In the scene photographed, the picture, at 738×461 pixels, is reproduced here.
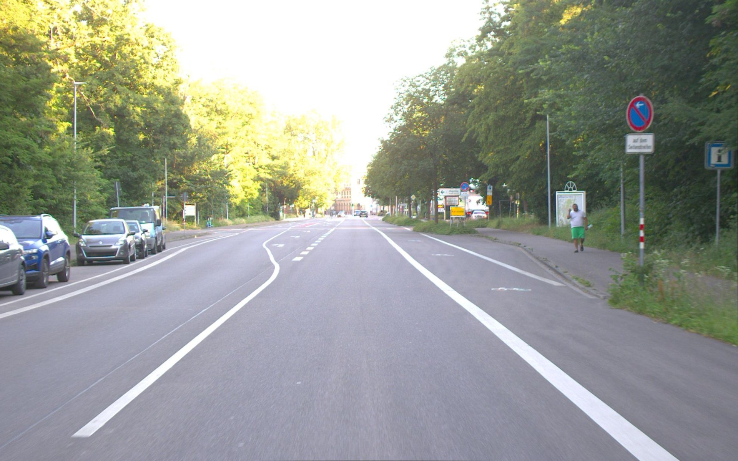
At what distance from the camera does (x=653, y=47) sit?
33.8m

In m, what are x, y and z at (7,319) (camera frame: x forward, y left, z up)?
(20.33, 5.55, -1.43)

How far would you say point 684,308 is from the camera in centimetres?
1903

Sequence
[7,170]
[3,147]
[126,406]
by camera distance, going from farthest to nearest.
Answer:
[7,170], [3,147], [126,406]

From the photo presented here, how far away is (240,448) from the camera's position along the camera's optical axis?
8.61 meters

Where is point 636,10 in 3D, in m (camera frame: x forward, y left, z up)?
(38.44, -7.87, 6.26)

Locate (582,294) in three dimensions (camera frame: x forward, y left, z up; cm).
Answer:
(2593, -425, -134)

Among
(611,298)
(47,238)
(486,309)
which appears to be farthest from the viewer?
(47,238)

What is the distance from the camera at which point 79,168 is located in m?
70.3

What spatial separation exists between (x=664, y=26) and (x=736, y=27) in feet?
7.26

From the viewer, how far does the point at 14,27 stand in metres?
45.9

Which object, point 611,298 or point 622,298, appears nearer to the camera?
point 622,298

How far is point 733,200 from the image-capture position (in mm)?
35341

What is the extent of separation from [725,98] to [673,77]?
2021 mm

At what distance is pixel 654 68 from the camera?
3405 cm

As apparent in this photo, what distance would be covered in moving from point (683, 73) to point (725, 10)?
6.39ft

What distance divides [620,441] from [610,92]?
92.1ft

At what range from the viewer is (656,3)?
33.0 metres

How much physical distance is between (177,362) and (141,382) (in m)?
1.56

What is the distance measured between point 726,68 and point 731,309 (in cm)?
1960

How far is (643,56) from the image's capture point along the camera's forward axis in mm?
33738

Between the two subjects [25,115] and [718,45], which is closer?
[718,45]

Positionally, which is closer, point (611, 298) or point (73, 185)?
point (611, 298)
